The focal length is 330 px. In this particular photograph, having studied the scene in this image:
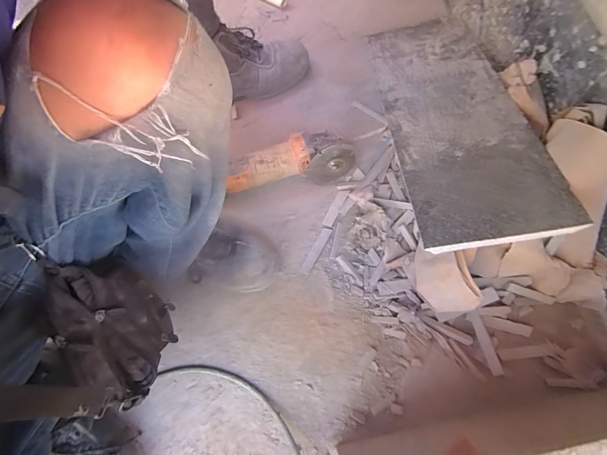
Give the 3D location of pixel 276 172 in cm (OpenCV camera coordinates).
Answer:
(-5.1, -10.6, 63.0)

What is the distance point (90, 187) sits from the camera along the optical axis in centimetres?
25.5

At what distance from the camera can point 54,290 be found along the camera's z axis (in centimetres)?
35.4

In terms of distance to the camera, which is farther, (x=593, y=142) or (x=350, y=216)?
(x=350, y=216)

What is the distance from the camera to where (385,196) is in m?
0.646

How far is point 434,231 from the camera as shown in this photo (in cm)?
47.9

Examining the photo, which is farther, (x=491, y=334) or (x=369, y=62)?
(x=369, y=62)

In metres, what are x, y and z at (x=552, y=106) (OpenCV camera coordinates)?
(0.429, -0.209, 0.570)

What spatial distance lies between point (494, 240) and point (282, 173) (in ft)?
1.221

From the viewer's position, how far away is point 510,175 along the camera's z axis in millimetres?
501

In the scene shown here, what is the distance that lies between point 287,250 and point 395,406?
12.61 inches

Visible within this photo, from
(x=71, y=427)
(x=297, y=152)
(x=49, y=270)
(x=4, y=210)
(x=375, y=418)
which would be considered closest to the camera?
(x=4, y=210)

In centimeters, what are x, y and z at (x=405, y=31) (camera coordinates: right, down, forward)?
(23.4, -45.0, 75.6)

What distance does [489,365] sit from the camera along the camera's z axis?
52.8 centimetres

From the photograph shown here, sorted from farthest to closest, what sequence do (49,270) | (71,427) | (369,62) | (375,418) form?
(369,62) > (375,418) > (71,427) > (49,270)

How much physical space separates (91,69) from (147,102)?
32mm

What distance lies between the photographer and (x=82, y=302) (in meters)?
0.362

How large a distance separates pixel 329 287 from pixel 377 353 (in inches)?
5.49

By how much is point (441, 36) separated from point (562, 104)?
0.973 feet

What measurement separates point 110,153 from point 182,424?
489 millimetres

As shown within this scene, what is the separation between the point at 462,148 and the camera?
0.548 m

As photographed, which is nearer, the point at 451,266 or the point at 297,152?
the point at 451,266

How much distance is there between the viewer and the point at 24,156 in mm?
246
